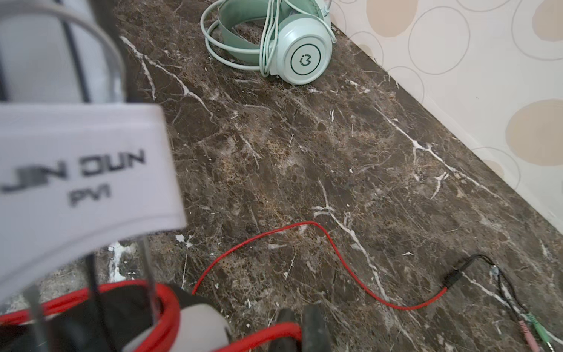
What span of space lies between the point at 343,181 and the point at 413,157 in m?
0.147

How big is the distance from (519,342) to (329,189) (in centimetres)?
31.0

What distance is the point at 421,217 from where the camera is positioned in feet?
1.221

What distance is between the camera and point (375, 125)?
443mm

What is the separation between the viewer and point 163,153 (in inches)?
2.62

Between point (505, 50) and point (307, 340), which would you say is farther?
point (505, 50)

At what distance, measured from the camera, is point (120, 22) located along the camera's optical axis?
449 millimetres

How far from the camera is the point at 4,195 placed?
0.046m

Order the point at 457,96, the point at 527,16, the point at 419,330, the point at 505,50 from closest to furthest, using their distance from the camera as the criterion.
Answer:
the point at 419,330 → the point at 527,16 → the point at 505,50 → the point at 457,96

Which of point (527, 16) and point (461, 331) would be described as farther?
point (527, 16)

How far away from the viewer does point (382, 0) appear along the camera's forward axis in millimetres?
472

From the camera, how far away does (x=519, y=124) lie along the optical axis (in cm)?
39.1

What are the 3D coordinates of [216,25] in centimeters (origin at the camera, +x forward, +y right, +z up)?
(48.5, -12.0, 26.5)

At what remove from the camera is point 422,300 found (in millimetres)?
315

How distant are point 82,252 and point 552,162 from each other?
579 mm

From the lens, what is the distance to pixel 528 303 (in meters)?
0.336

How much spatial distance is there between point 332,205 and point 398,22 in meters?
0.365

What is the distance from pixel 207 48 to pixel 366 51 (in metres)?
0.331

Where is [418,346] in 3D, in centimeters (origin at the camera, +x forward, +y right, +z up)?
(29.0, 16.3, -18.9)

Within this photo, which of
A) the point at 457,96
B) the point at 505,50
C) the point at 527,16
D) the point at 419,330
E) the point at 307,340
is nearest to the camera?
the point at 307,340

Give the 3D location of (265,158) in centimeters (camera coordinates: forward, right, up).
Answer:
(37.3, -2.2, 2.4)

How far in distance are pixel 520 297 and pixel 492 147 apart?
0.236 metres

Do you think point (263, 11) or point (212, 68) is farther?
point (263, 11)
